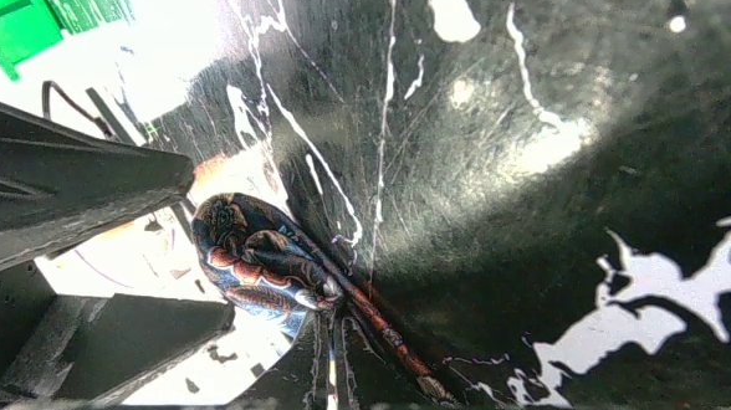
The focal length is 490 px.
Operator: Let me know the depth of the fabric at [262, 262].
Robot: 142 mm
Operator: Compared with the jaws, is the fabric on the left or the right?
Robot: left
